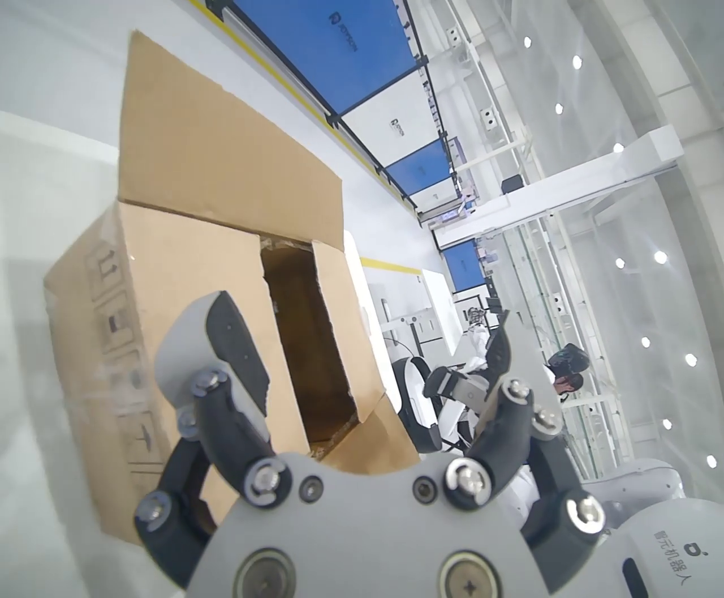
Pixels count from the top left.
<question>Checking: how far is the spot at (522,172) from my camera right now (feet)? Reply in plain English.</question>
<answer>Seen from the camera, the spot at (522,172) lies at a depth of 18.7 ft.</answer>
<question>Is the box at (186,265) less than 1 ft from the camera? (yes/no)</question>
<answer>yes</answer>
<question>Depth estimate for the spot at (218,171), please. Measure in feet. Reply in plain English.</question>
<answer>The spot at (218,171) lies at roughly 0.7 ft from the camera.</answer>
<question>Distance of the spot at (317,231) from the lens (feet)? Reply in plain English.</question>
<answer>The distance between the lens and the spot at (317,231) is 1.2 ft.</answer>
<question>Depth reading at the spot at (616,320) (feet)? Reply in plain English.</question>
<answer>The spot at (616,320) lies at roughly 17.4 ft from the camera.</answer>
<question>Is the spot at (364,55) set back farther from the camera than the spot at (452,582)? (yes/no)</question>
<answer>yes</answer>
